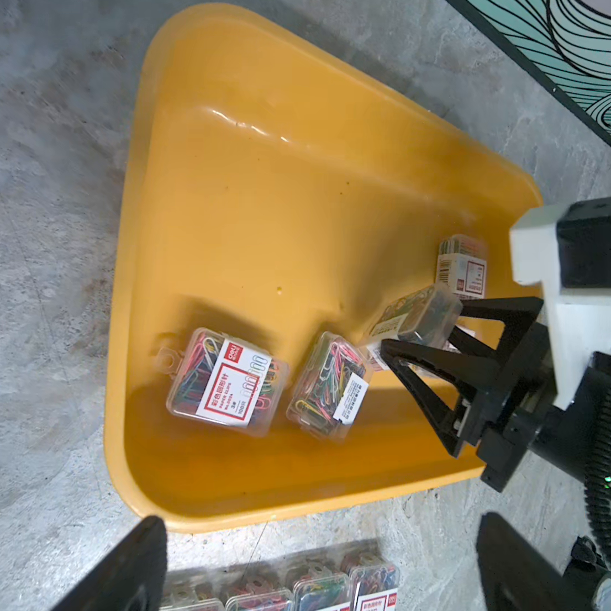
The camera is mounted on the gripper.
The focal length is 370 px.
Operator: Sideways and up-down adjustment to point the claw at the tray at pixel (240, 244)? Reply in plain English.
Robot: I'd say 0.057 meters to the left and 0.012 meters up.
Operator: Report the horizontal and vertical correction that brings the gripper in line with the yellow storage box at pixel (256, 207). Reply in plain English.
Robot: 0.046 meters to the left and 0.033 meters up, then it's aligned.
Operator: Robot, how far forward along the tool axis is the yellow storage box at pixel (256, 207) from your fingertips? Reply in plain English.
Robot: The yellow storage box at pixel (256, 207): 0.210 meters.
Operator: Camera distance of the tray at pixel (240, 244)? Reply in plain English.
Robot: Roughly 0.262 meters from the viewpoint.
